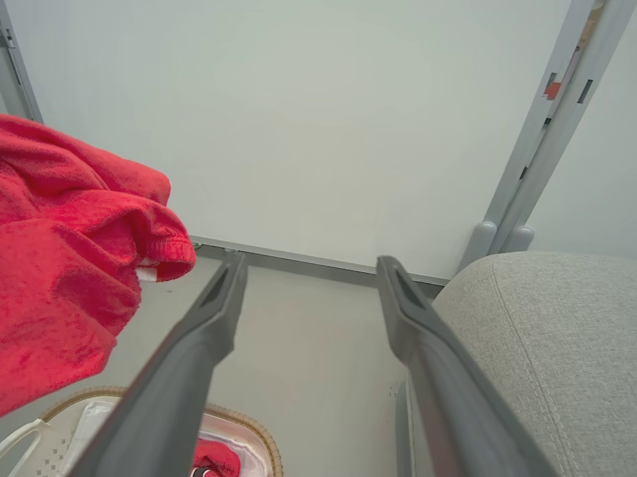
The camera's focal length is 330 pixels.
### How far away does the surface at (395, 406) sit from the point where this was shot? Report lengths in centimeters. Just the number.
56.5

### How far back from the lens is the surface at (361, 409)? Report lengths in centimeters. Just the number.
55.5

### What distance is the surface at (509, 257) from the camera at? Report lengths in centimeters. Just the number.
39.3

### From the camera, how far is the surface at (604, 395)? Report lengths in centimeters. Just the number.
22.3

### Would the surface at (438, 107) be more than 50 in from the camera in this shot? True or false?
False

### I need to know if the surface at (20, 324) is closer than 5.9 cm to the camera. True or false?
False

